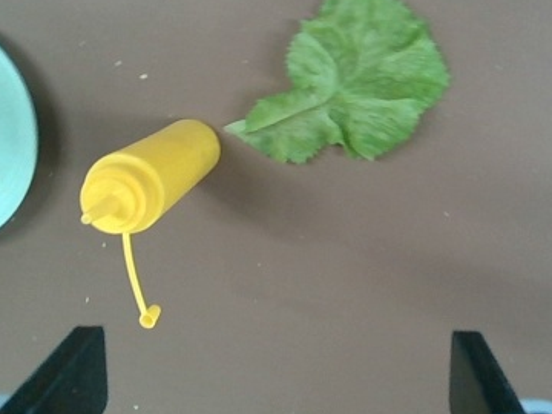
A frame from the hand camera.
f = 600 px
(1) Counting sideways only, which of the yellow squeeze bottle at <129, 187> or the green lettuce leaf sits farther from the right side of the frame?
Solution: the yellow squeeze bottle
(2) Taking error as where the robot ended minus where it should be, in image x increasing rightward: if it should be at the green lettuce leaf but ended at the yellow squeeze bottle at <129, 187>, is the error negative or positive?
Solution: negative
